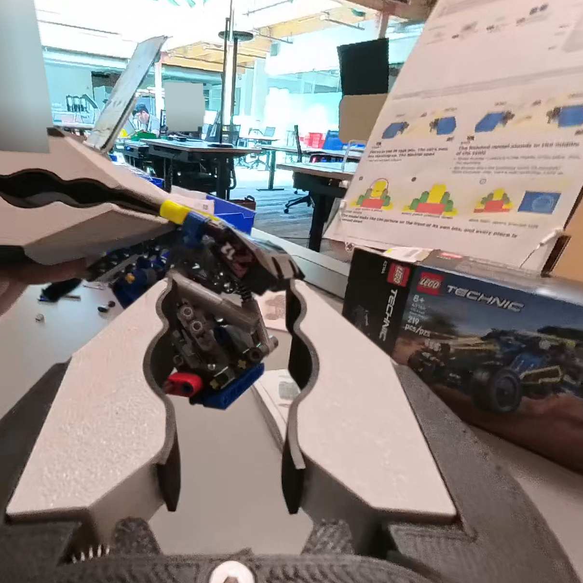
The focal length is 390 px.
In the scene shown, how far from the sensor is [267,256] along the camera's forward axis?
6.23 inches

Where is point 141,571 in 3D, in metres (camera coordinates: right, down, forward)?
(-0.020, 0.037, 0.046)

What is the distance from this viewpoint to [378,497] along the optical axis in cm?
6.5

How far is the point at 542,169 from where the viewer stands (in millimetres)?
472

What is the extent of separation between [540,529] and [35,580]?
0.074 metres

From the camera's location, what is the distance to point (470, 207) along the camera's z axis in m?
0.505

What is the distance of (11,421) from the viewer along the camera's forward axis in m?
0.067

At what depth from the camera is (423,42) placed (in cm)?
64.3

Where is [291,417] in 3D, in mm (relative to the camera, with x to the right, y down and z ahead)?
(-1, 26, 78)

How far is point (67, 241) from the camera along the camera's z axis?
15.4cm

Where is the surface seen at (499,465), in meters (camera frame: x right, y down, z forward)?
(0.036, 0.032, 0.074)

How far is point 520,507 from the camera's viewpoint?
0.221 feet

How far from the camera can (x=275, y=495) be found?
11.18 inches
